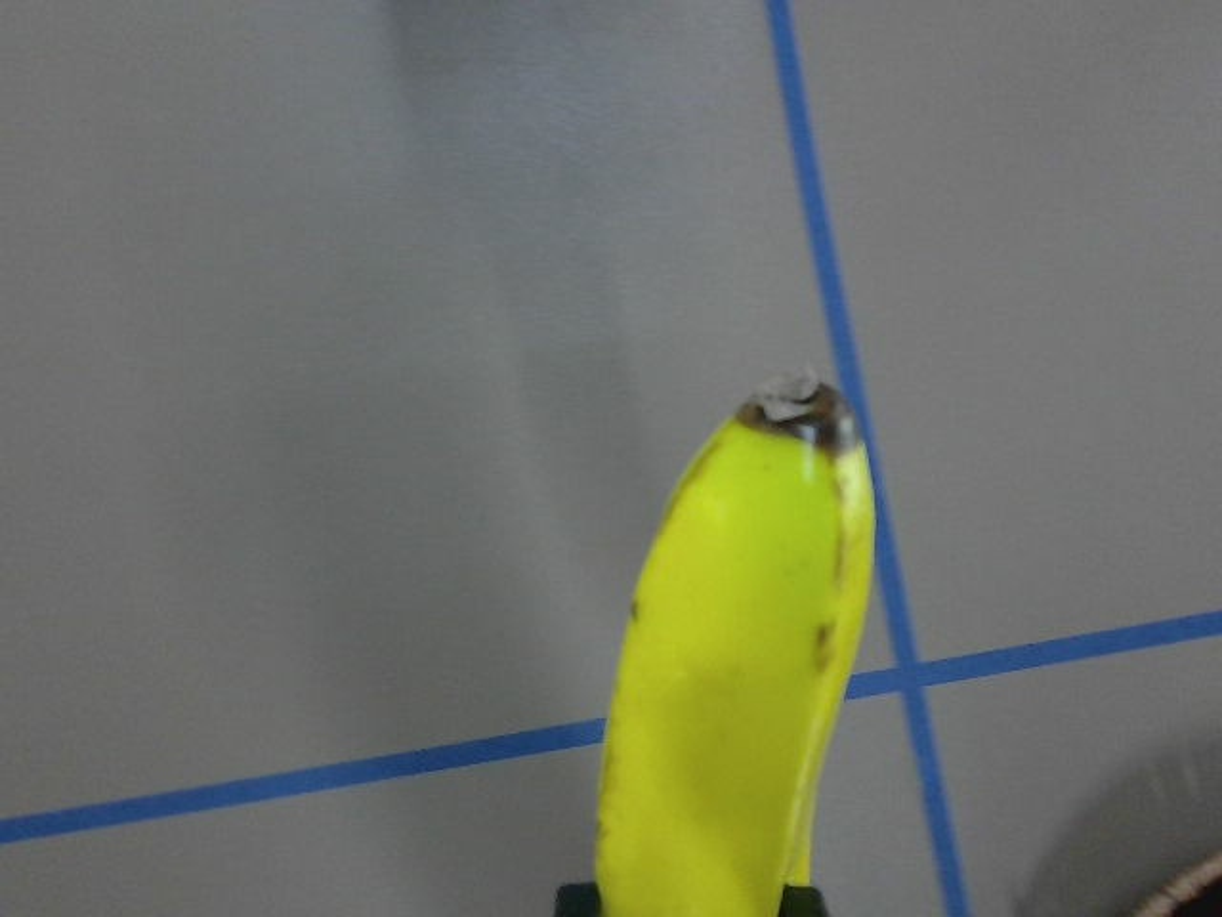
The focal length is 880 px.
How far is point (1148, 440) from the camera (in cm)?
37.3
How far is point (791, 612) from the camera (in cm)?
11.8
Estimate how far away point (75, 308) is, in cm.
37.2
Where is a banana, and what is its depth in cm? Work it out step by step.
Pixel: (753, 587)
Endpoints: (626, 626), (848, 673)
Size in pixels = √((848 − 626)² + (673 − 626)²) = 227 px
Actual size ≈ 3.2 cm
Depth = focal length × actual size ÷ size in pixels = 880 × 3.2 ÷ 227 = 12.4 cm
